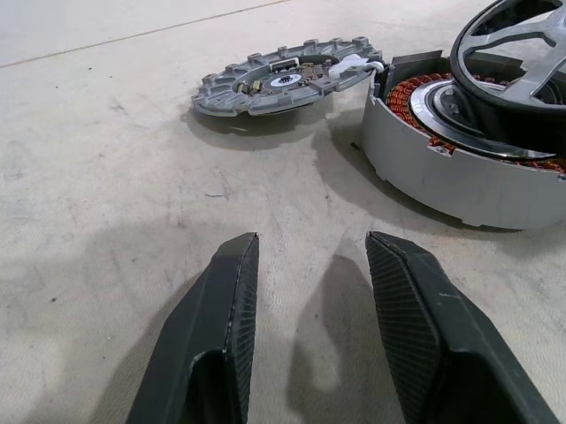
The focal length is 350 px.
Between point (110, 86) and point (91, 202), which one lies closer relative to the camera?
point (91, 202)

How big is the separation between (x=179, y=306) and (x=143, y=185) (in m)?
0.058

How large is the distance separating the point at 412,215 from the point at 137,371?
91mm

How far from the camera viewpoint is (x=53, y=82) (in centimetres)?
17.3

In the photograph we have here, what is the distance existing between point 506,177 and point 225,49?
17.2 cm

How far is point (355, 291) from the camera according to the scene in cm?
8.8

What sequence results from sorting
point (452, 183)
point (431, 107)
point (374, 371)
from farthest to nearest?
1. point (431, 107)
2. point (452, 183)
3. point (374, 371)

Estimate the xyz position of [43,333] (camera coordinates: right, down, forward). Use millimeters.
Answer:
(-58, 29, 85)

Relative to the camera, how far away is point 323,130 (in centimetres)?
15.2

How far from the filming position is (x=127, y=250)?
10.3cm

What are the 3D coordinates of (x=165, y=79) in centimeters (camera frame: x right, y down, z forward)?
(-6.0, -7.0, 17.9)

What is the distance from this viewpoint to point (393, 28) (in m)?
0.237

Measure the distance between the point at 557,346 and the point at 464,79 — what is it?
8.0 centimetres

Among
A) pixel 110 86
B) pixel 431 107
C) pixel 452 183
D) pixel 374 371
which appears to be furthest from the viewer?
pixel 110 86

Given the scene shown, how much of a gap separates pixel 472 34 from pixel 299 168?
77 mm

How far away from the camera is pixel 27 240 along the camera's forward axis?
10.6cm

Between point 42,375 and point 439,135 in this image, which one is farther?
point 439,135

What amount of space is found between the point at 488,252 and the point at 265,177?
3.01 inches

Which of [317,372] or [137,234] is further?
[137,234]

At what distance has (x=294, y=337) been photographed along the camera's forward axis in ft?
0.265

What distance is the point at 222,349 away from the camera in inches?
2.70

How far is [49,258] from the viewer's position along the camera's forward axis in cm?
10.1

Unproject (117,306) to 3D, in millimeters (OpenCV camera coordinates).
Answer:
(-42, 23, 88)
